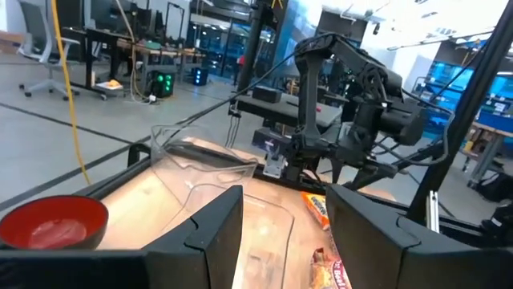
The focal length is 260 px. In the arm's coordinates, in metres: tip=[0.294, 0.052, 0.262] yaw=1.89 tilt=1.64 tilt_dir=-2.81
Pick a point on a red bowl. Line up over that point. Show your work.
Red bowl: at (59, 221)
Spot straight below the gripper: below the image
Offset right in the image ~ -0.250 m
Offset up in the image ~ 0.218 m
Image right, in the arm's axes = (cos(yaw), sin(yaw)) = (cos(1.89), sin(1.89)) = (-0.314, 0.949)
Image up, in the arm's axes = (-sin(yaw), cos(yaw)) = (-0.949, -0.314)
Move = offset right * image right + offset up * image up = -0.250 * (-0.314, 0.949) + 0.218 * (-0.949, -0.314) = (-0.128, -0.306) m
Goal = tip + move = (0.294, 0.052) + (-0.128, -0.306) = (0.166, -0.254) m
Length of the move = sqrt((-0.128)**2 + (-0.306)**2) = 0.332 m
Lined up to begin with (within 0.02 m)? 0.332 >= 0.02, so no
